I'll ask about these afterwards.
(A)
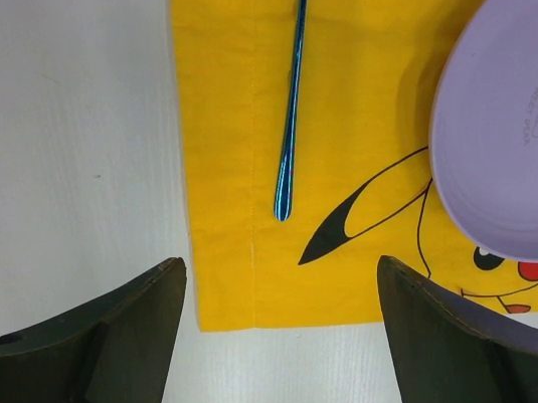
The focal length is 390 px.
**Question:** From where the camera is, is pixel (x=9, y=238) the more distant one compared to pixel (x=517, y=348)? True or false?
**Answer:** True.

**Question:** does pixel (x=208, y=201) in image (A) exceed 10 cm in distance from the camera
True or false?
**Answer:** True.

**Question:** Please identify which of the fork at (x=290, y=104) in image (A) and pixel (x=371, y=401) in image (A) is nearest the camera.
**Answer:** The fork at (x=290, y=104) in image (A).

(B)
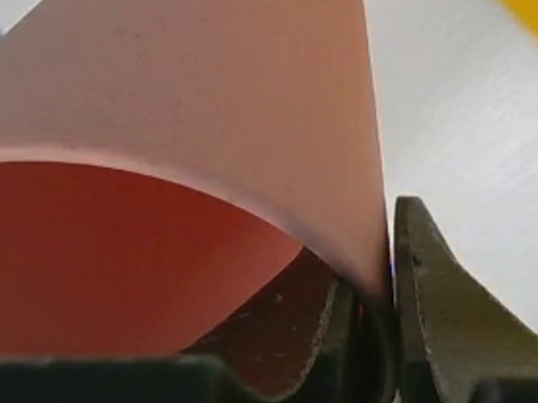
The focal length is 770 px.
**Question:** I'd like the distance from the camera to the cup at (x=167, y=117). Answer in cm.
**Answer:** Around 9.6 cm.

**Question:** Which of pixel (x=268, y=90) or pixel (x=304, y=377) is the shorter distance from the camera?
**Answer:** Pixel (x=304, y=377).

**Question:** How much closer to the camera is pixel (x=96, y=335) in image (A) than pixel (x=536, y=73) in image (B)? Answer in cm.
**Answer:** 20.1 cm.

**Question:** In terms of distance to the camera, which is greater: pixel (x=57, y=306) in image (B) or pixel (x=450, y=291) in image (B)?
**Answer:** Pixel (x=57, y=306) in image (B).

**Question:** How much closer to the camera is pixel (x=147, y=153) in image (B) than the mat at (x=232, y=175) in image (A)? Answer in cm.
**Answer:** 15.9 cm.

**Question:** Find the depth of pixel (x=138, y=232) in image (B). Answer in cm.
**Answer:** Around 16.8 cm.

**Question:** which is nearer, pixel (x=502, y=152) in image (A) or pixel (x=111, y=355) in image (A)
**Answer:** Pixel (x=111, y=355) in image (A).

